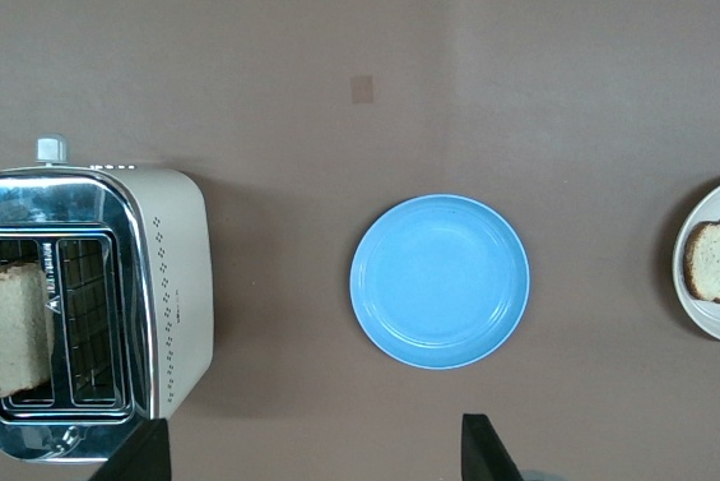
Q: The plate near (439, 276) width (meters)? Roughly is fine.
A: 0.20 metres, roughly.
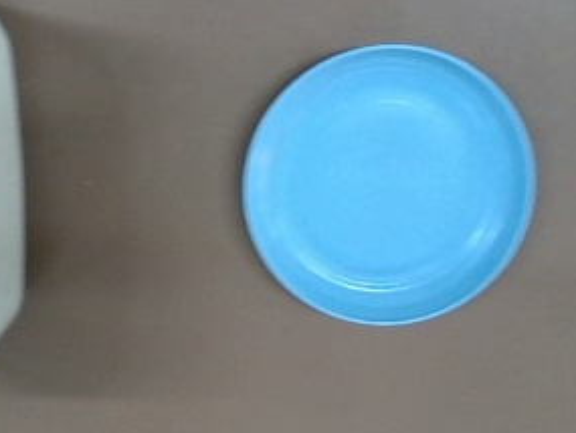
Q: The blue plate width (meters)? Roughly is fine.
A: 0.20 metres, roughly.
